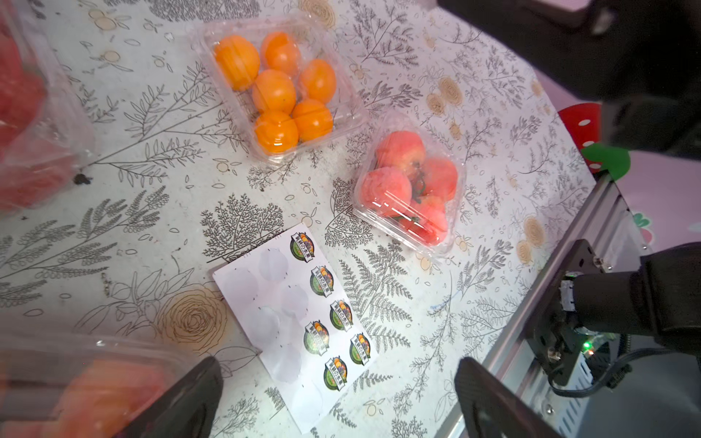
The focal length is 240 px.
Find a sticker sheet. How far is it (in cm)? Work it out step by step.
Location: (281, 288)
Edges: (258, 247), (341, 393)
Apparent span = sqrt((341 - 258)^2 + (393 - 247)^2) = 168 px
Actual span: about 11.5 cm
Distance from the camera = focal length * actual span / apparent span = 240 * 11.5 / 168 = 16.4 cm
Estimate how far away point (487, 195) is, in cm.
29.8
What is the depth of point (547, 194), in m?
0.355
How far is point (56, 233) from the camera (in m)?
0.134
